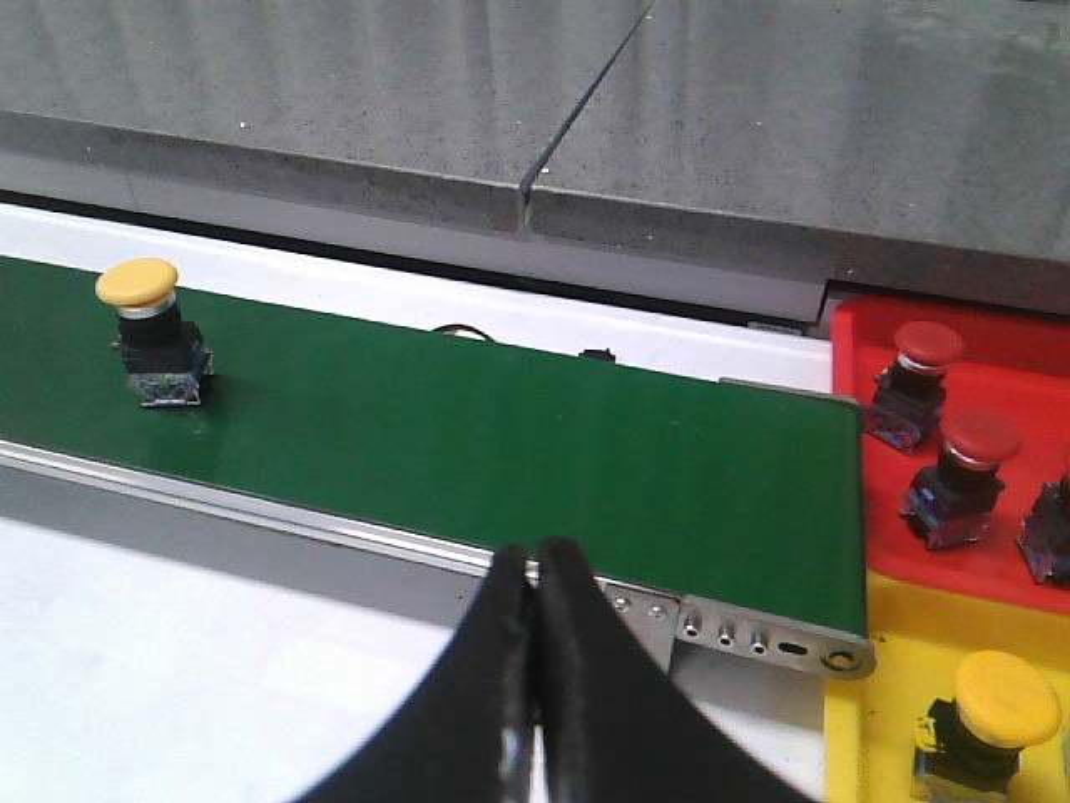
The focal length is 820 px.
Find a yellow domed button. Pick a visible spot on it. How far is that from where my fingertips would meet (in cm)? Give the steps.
Where the fingertips would meet: pixel (550, 608), depth ≈ 11.7 cm
Yellow domed button: pixel (1008, 703), depth ≈ 31.1 cm
Ahead = object depth - fingertip depth = 31.1 - 11.7 = 19.4 cm
Right of the fingertips ≈ 17.7 cm
Down from the fingertips ≈ 8.8 cm
Straight-line distance = √(ahead² + right² + down²) = √(19.4² + 17.7² + 8.8²) = 27.7 cm
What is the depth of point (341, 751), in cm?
37.8
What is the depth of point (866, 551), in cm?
38.3
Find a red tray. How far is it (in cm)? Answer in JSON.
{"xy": [1012, 372], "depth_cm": 57.6}
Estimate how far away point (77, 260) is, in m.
0.689
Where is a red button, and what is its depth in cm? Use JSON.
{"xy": [982, 435], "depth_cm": 41.9}
